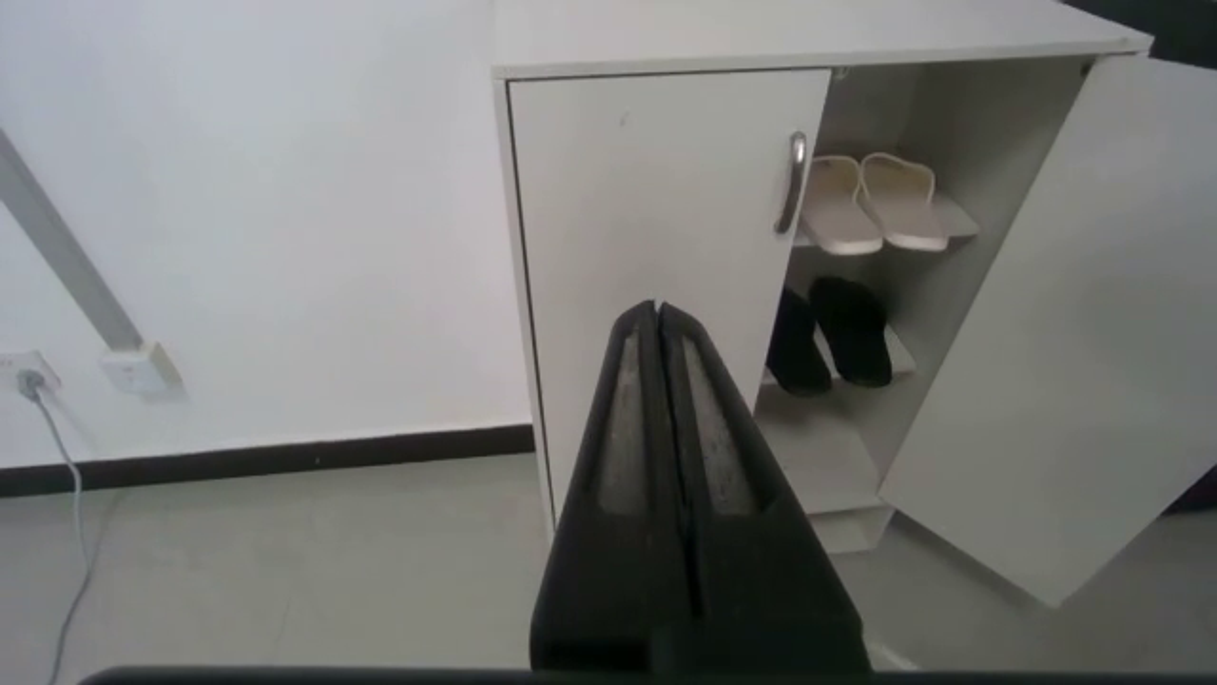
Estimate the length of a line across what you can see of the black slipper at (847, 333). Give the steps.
Physical size ~ 8.5 cm
Edge pixels: (827, 342), (885, 317)
Size in pixels = sqrt((885 - 827)**2 + (342 - 317)**2) = 63 px
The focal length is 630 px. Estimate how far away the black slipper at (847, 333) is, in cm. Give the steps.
Depth = focal length * physical size / size in pixels = 630 * 8.5 / 63 = 85.0 cm
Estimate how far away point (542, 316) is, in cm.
54.8
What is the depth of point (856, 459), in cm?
91.3
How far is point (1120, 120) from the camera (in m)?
0.486
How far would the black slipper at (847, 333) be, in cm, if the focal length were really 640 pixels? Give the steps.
Depth = focal length * physical size / size in pixels = 640 * 8.5 / 63 = 86.3 cm
